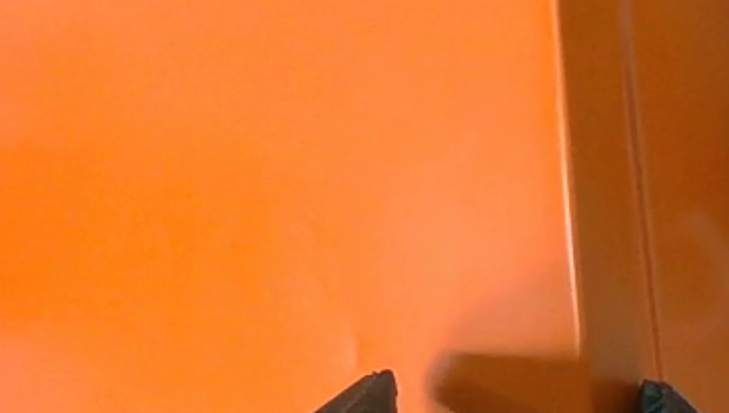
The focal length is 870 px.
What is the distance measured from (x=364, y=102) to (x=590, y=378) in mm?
65

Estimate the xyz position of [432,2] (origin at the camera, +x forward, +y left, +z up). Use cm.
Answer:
(14.8, -1.2, 3.4)

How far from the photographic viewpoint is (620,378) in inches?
5.29

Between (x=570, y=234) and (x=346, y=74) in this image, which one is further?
(x=346, y=74)

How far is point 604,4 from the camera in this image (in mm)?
137

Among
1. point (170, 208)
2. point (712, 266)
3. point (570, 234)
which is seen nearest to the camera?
point (570, 234)

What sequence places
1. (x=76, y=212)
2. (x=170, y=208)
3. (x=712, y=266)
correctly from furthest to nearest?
(x=76, y=212) → (x=170, y=208) → (x=712, y=266)

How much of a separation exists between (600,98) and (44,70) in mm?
159

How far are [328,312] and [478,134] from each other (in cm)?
5.0

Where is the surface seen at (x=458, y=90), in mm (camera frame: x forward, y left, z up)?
(145, -16, 19)

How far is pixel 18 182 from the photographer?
0.259 metres

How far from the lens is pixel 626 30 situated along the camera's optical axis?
141 millimetres

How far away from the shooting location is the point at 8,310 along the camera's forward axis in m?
0.270

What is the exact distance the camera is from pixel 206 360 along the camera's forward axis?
20.1 centimetres

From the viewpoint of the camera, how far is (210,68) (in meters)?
0.193

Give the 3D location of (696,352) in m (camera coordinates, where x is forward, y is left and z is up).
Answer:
(0.152, -0.061, -0.027)

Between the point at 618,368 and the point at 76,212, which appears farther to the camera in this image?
the point at 76,212

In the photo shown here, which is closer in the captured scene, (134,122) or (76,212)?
(134,122)

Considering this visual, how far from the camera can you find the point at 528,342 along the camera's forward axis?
136 millimetres

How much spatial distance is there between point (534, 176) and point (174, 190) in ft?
0.321

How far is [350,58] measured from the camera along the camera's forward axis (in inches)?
6.43

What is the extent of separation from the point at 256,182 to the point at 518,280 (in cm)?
6.8

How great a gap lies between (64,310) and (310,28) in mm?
118
